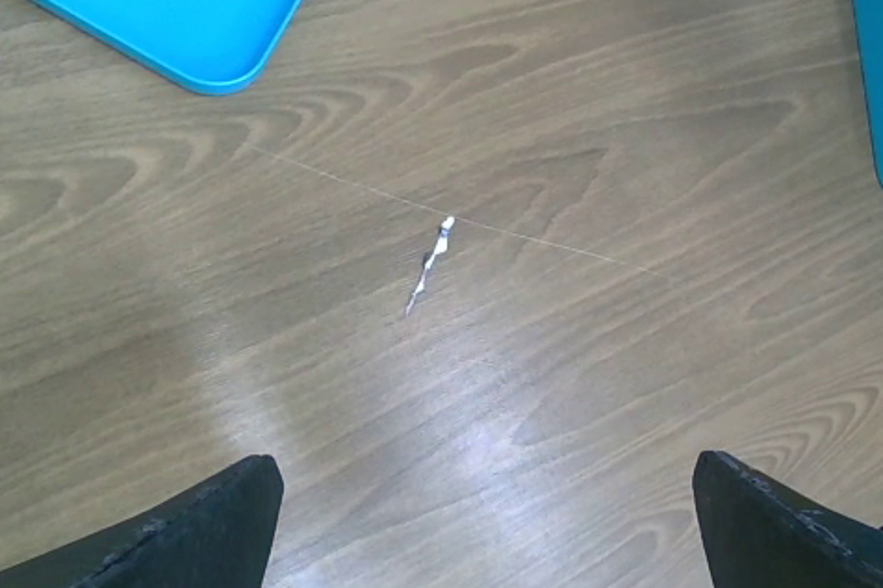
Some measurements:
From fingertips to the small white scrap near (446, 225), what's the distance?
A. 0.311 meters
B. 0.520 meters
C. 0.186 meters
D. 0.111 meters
C. 0.186 meters
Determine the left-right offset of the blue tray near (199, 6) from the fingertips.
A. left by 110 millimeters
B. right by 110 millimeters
A. left by 110 millimeters
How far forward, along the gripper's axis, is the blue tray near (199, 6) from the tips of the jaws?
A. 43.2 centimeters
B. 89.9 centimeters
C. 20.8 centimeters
C. 20.8 centimeters
